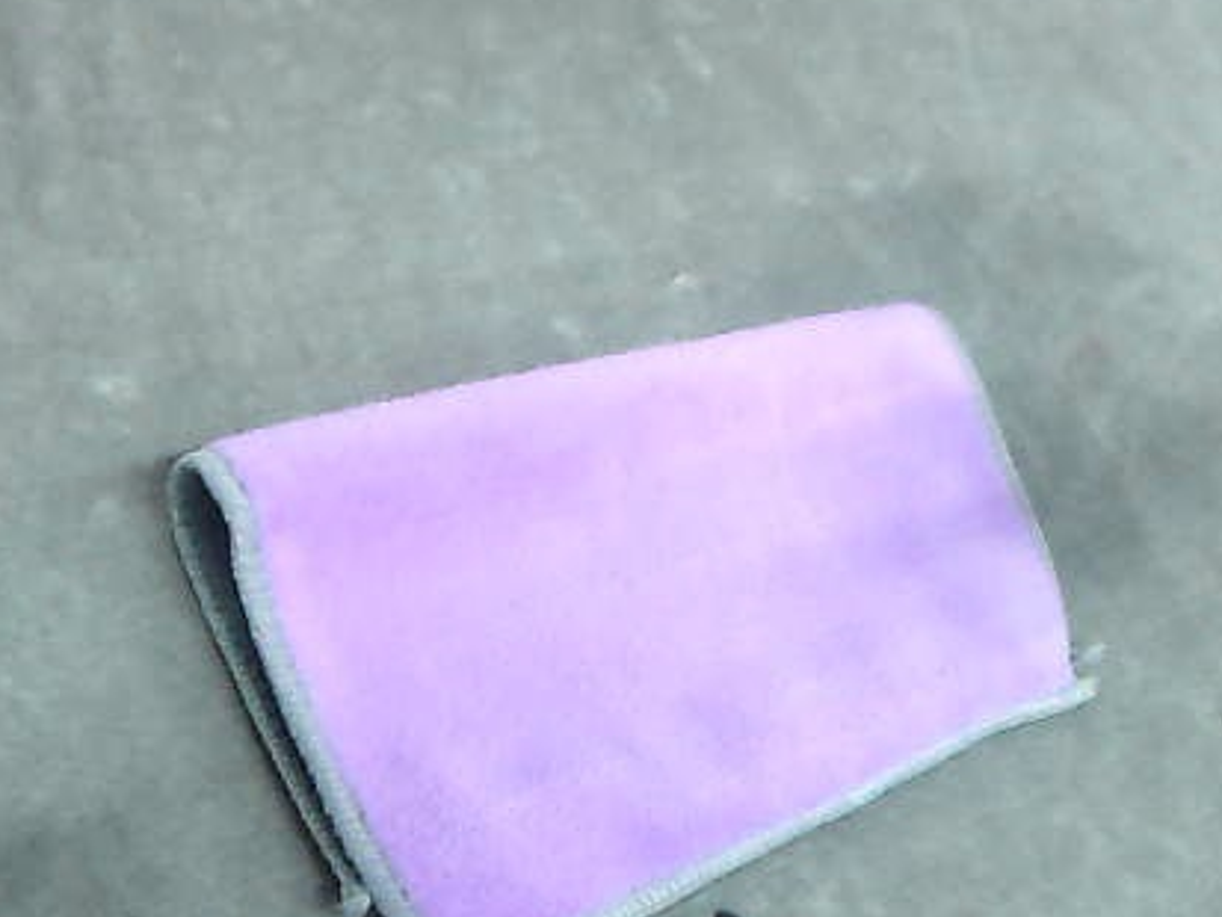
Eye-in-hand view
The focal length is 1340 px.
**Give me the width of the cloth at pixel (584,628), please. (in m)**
0.127 m, roughly.

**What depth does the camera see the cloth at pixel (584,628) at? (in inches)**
It's about 12.3 in away.

